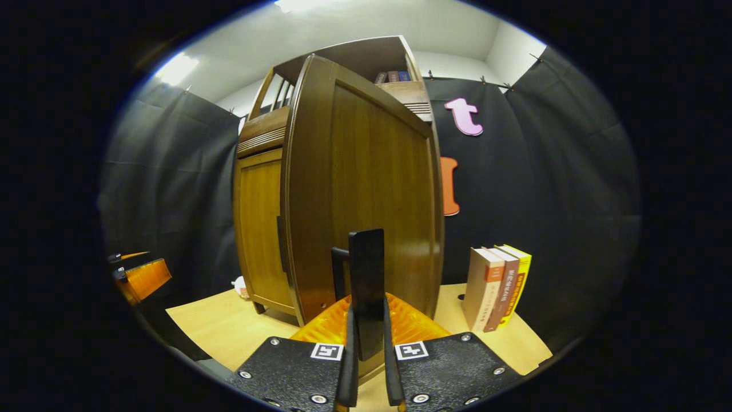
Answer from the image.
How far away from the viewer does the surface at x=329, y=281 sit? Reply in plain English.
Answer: 5.8 inches from the camera.
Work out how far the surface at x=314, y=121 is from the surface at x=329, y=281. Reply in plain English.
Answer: approx 6.2 inches
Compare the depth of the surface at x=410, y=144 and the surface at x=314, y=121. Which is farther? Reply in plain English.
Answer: Looks like the surface at x=410, y=144.
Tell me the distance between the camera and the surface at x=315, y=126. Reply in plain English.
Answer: It's 5.4 inches away.
